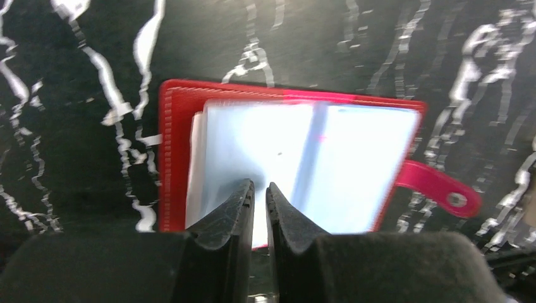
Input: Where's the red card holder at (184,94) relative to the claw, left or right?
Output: I'd say left.
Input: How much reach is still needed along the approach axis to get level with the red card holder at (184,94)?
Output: The red card holder at (184,94): 2 cm.
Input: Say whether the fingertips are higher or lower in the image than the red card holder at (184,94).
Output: In the image, the fingertips appear lower than the red card holder at (184,94).
